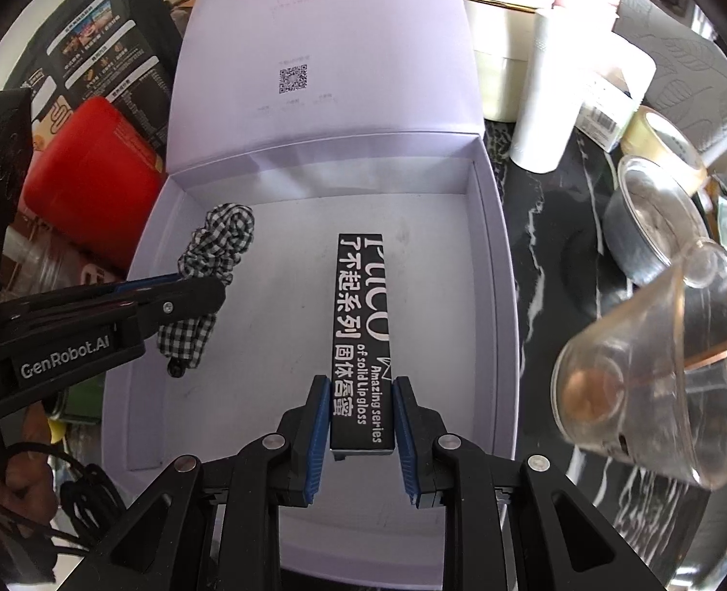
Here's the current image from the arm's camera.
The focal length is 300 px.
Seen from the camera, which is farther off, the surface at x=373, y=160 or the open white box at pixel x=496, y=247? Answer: The surface at x=373, y=160
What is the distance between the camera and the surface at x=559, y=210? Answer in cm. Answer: Around 18.1 centimeters
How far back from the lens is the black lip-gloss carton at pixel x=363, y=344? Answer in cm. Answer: Around 12.6 centimeters
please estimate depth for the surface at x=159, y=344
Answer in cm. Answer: Around 12.6 centimeters
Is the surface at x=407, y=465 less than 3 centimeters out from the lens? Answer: No
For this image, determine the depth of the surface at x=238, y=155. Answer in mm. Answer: Around 169 millimeters
